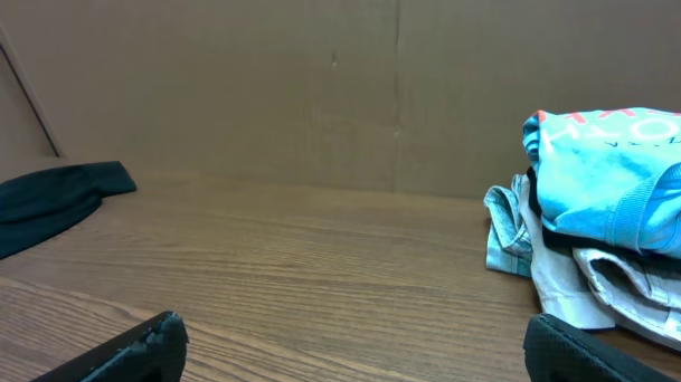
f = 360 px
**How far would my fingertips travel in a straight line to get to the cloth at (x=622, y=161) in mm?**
318

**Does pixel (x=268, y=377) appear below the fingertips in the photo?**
yes

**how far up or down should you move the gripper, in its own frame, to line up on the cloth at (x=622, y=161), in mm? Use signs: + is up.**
-26

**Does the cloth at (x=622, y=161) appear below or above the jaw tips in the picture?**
above

